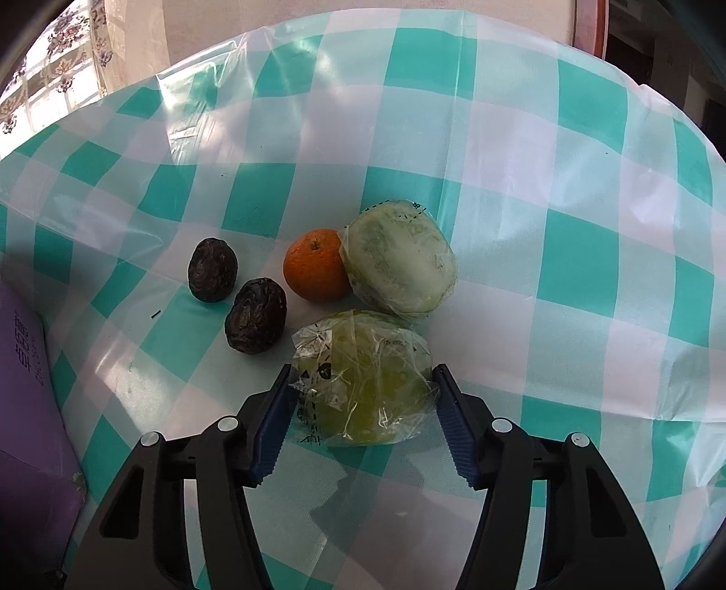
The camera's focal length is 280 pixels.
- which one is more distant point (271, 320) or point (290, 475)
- Probably point (271, 320).
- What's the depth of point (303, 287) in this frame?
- 14.4 cm from the camera.
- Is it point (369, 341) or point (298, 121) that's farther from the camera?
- Point (298, 121).
